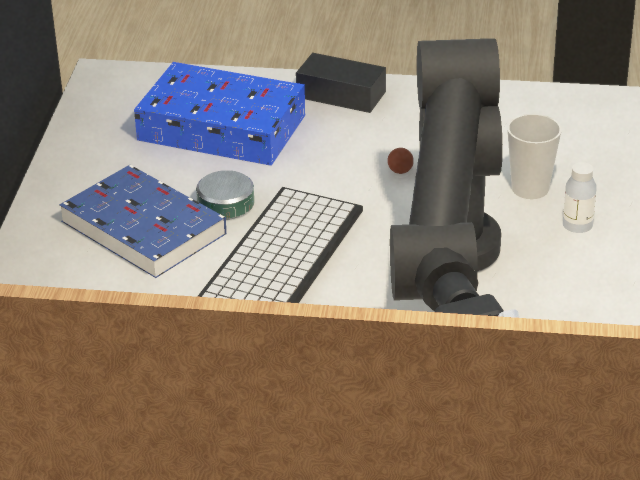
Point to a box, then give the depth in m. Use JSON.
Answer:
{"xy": [342, 82], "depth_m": 2.729}

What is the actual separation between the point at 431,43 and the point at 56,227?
620 mm

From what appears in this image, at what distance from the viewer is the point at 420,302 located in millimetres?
2355

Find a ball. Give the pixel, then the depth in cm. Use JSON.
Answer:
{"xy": [400, 160], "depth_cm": 257.8}

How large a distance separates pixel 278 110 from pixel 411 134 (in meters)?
0.21

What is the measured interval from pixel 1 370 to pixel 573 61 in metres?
2.34

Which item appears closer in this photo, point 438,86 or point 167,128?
point 438,86

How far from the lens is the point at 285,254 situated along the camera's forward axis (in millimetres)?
2419

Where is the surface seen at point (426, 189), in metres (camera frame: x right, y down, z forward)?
(0.137, -0.065, 2.216)

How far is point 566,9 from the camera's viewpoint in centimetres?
382.6

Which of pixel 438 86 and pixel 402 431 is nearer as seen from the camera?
pixel 402 431

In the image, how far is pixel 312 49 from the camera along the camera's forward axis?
443.0 centimetres

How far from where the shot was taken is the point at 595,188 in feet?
8.02

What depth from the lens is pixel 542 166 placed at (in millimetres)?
2504

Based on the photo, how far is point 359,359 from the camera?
174.4 centimetres

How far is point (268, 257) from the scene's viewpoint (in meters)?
2.41

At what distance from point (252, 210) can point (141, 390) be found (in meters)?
0.76

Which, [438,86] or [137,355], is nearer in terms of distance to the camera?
[137,355]

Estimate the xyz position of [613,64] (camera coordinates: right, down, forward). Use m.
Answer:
(0.666, -0.398, 3.895)
